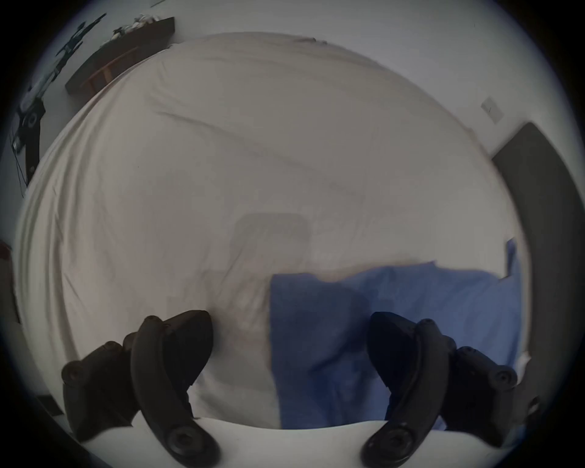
Operator: When you look at this photo, can you tell me which of the two, the spot at (355, 122) or the spot at (363, 198), is positioned farther away from the camera that took it?
Robot: the spot at (355, 122)
Operator: depth of the spot at (265, 159)
(Unit: centimeters)
Robot: 12.0 centimetres
Operator: Say the depth of the spot at (249, 84). (Unit: centimeters)
Robot: 15.6 centimetres
Operator: Estimate the camera's range to the spot at (327, 171). (Unit: centimeters)
Robot: 11.7 centimetres
Operator: Estimate the distance between the camera and the spot at (343, 186). (Unit: centimeters)
Robot: 11.4 centimetres
Operator: What distance separates the spot at (242, 106) from the camera, in centimeters?
Robot: 13.4 centimetres
Operator: How distant is the spot at (355, 122) from the spot at (363, 198), in centimeters?
Robot: 10.3 centimetres
